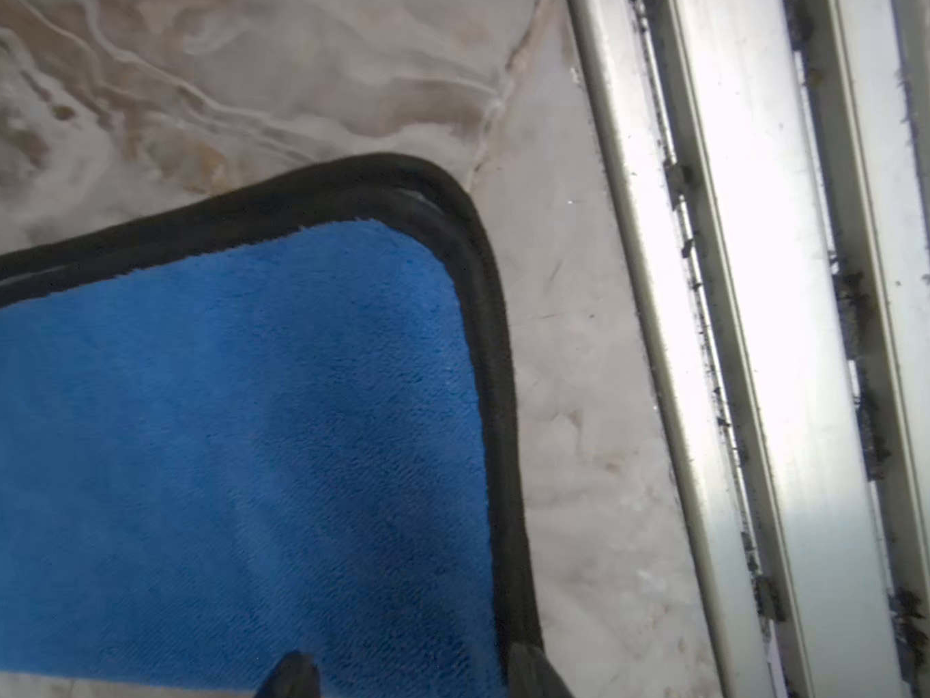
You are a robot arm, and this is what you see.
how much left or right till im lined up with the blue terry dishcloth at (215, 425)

left 0.065 meters

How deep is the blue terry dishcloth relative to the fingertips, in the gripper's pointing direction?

around 0.068 meters

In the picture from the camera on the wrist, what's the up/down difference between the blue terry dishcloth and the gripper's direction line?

up 0.016 meters

